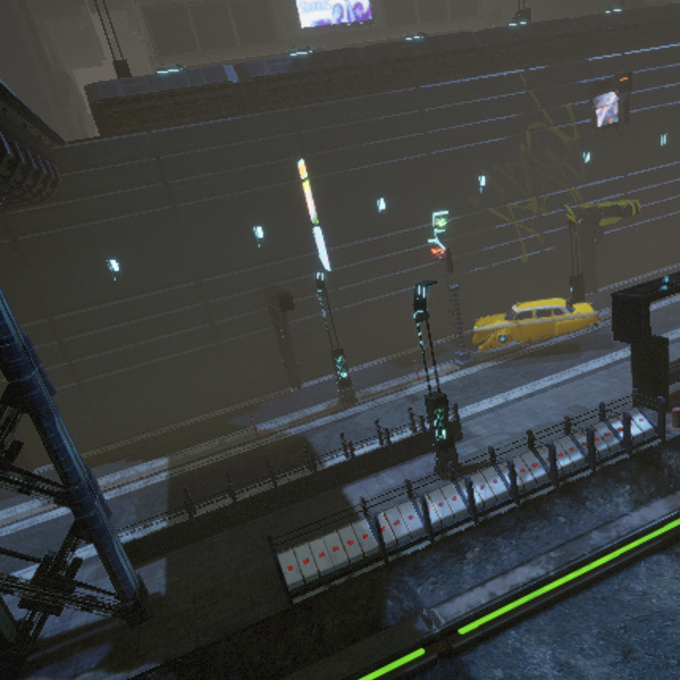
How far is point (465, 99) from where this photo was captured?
25234 millimetres

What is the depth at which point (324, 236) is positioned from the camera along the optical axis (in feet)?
80.4

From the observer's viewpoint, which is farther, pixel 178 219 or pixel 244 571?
pixel 178 219

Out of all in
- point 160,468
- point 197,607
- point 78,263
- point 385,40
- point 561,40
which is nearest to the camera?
point 197,607

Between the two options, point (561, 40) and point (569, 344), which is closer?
point (569, 344)

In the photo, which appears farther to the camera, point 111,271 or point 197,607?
point 111,271

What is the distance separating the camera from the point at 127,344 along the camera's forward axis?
74.8 feet

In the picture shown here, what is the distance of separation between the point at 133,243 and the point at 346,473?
13849 millimetres

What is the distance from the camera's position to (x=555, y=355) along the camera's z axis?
2094cm

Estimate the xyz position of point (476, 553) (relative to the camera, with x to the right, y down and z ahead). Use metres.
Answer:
(3.27, 5.14, 11.46)

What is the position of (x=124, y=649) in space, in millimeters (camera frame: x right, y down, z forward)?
(-4608, 6678, 10617)

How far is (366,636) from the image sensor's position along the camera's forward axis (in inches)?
408

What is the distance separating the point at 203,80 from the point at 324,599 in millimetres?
20786

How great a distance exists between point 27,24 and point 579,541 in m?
41.4

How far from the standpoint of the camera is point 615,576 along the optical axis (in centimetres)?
1046

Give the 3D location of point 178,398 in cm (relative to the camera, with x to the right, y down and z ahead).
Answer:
(-737, 284, 2380)

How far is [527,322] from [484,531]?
1162 cm

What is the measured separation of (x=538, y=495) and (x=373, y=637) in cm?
542

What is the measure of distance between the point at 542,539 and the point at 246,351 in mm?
16110

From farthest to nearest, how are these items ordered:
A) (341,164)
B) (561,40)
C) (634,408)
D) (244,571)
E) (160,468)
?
(561,40) → (341,164) → (160,468) → (634,408) → (244,571)

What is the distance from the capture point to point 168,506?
1628cm

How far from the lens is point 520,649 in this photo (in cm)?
934

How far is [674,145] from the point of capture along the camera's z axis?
97.0ft
